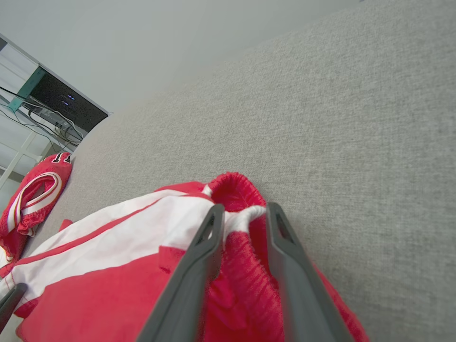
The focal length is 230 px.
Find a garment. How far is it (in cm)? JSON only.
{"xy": [34, 198], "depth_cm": 35.6}
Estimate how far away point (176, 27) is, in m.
0.547
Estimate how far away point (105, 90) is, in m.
0.820
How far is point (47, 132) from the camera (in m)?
1.440
